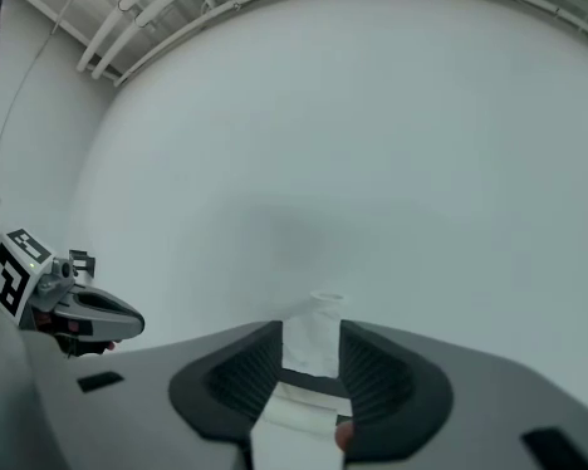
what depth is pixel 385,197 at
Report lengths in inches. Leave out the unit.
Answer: 11.4
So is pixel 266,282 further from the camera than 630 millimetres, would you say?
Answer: no
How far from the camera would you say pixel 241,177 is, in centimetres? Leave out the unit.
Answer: 39.6
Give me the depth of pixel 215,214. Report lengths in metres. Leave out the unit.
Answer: 0.405
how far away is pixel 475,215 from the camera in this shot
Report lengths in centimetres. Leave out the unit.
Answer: 23.2
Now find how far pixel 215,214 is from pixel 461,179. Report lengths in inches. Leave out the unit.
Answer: 19.2
